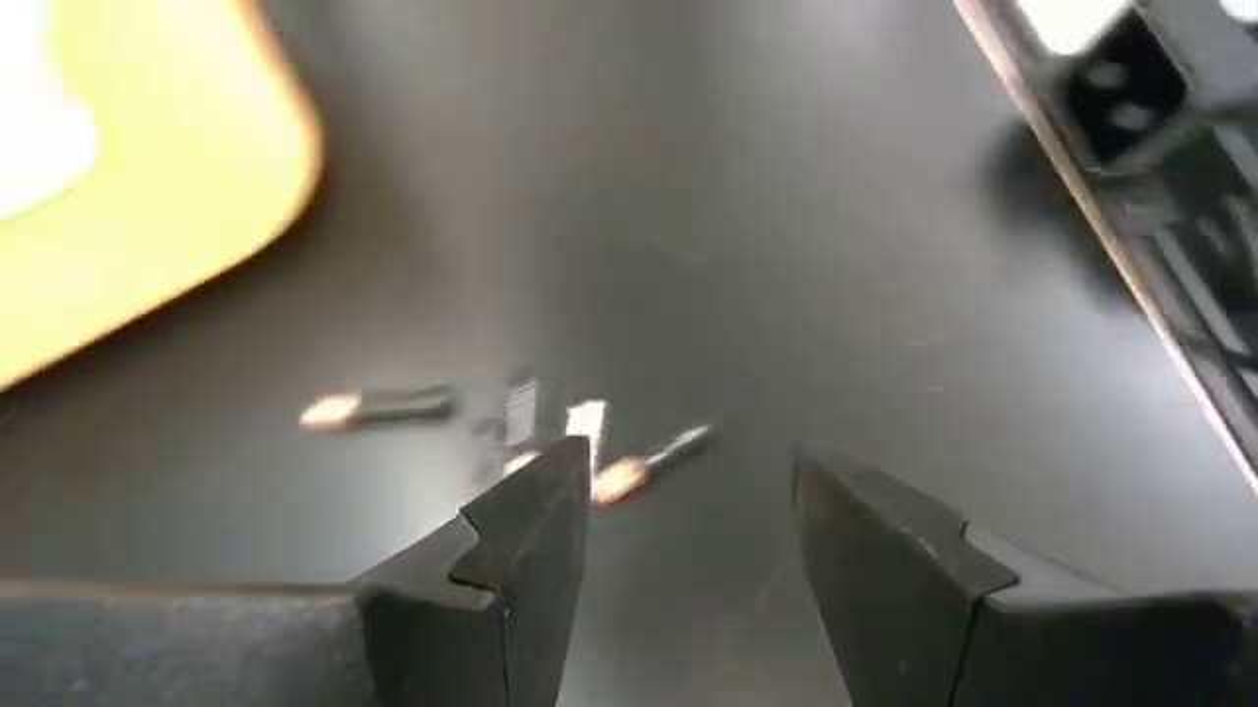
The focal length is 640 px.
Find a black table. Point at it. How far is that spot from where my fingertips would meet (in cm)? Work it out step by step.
Where the fingertips would meet: at (693, 472), depth ≈ 11.0 cm
Black table: at (789, 234), depth ≈ 22.8 cm
Ahead = object depth - fingertip depth = 22.8 - 11.0 = 11.8 cm
Right of the fingertips ≈ 4.5 cm
Down from the fingertips ≈ -6.5 cm
Distance = sqrt(ahead^2 + right^2 + down^2) = sqrt(11.8^2 + 4.5^2 + (-6.5)^2) = 14.2 cm
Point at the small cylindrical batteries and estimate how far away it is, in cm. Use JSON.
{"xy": [523, 405], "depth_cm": 20.7}
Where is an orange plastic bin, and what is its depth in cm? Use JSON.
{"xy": [136, 177], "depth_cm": 16.7}
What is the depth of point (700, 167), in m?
0.236
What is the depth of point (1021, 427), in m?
0.209
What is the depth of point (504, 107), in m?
0.244
